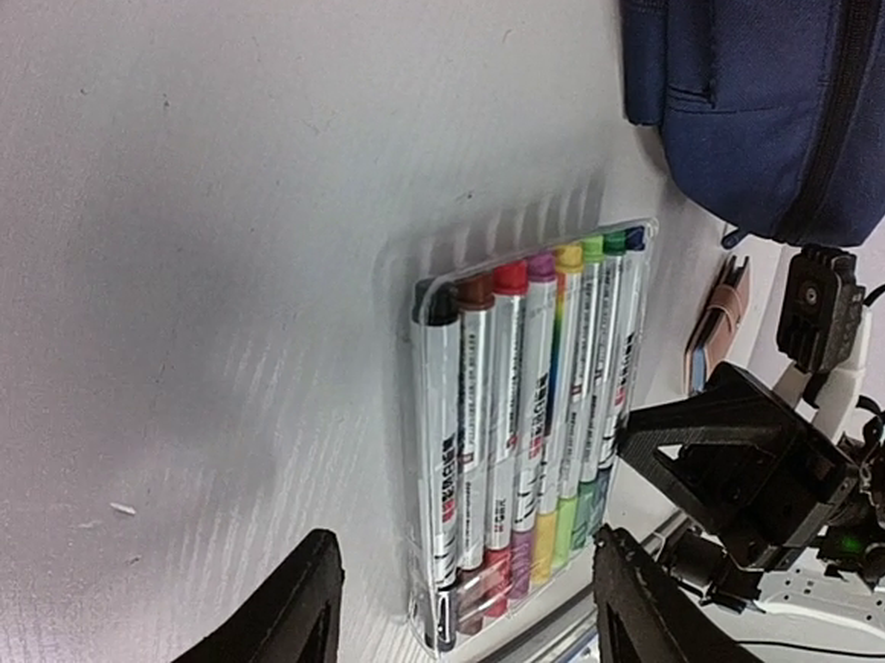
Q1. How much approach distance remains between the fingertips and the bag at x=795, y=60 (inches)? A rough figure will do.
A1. Roughly 3 inches ahead of the tips.

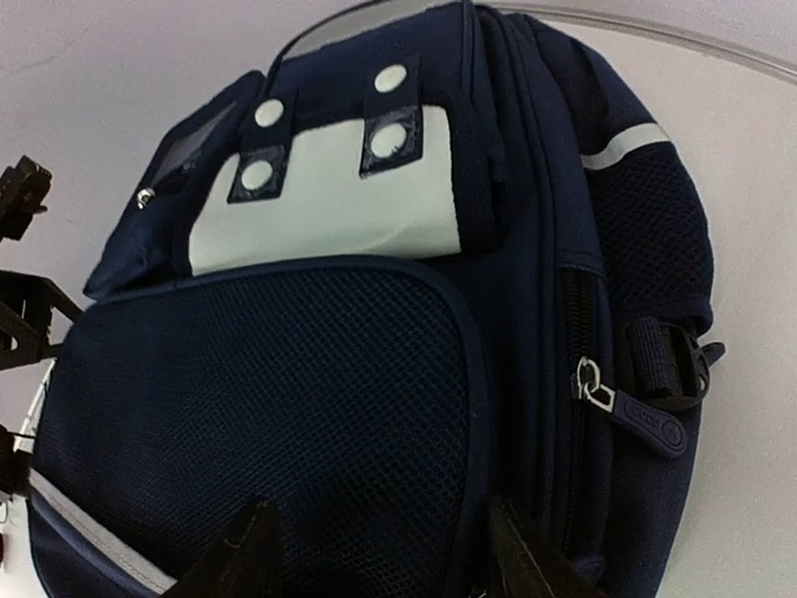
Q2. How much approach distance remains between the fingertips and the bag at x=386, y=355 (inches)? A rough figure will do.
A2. Roughly 1 inch ahead of the tips.

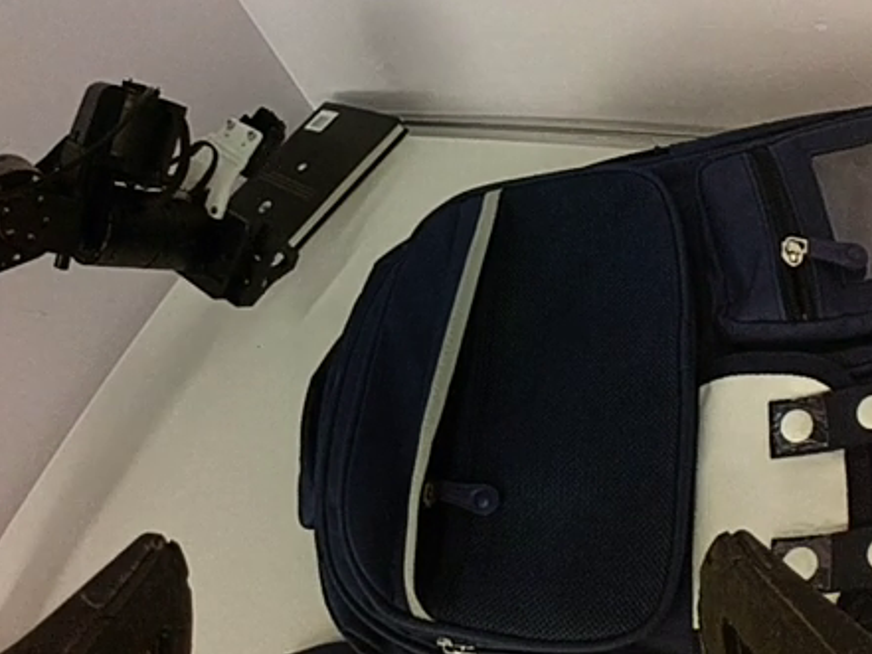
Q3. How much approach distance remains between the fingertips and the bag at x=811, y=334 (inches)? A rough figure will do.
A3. Roughly 6 inches ahead of the tips.

